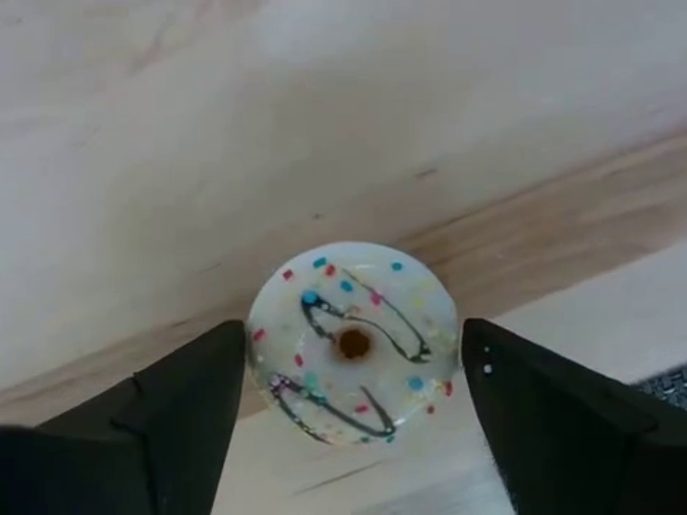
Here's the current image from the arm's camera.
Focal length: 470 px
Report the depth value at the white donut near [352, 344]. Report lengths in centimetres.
Depth: 10.2 centimetres.
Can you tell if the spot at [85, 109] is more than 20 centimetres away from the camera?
Nope
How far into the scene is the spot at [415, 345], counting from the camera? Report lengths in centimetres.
The camera is 10.2 centimetres from the spot at [415, 345].
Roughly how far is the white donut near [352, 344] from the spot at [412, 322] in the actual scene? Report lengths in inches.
I get 0.5 inches.
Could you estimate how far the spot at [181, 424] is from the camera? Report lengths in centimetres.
Estimated at 6.8 centimetres.
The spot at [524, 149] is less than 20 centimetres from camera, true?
Yep
